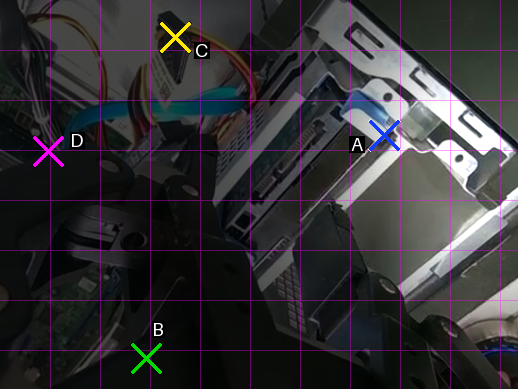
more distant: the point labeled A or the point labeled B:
the point labeled A
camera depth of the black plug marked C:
6.8 in
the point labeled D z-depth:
11.9 in
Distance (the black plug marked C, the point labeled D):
6.8 in
